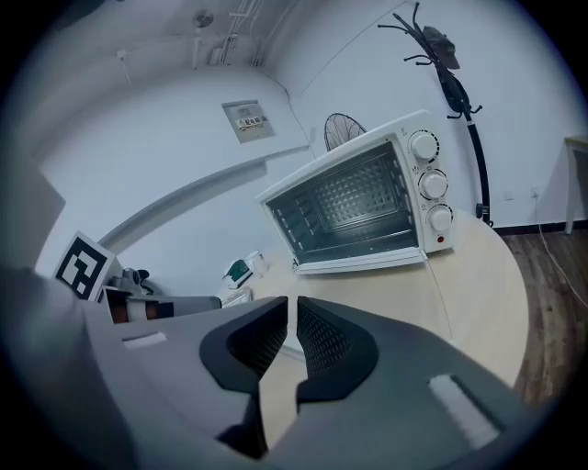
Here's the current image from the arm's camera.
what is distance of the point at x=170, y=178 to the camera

Roughly 84.6 centimeters.

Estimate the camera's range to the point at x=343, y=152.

Roughly 22.0 centimeters.

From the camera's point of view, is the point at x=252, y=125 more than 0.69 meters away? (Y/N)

Y.

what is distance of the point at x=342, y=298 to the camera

Roughly 26.2 centimeters.

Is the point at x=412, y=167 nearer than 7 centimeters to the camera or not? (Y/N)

N.

